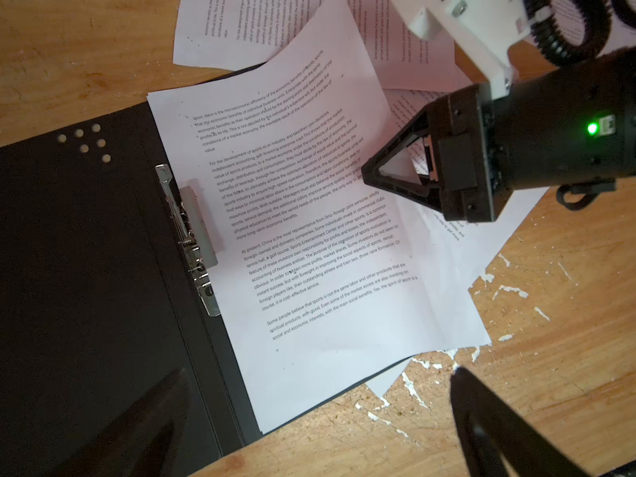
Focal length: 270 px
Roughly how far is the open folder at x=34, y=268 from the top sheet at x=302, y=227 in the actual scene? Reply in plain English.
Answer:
Taking depth into account, the open folder at x=34, y=268 and the top sheet at x=302, y=227 are 23.3 centimeters apart.
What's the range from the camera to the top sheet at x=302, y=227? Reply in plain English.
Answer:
The top sheet at x=302, y=227 appears at a camera distance of 25.7 centimeters.
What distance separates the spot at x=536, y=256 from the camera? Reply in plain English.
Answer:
The depth at the spot at x=536, y=256 is 28.1 centimeters.
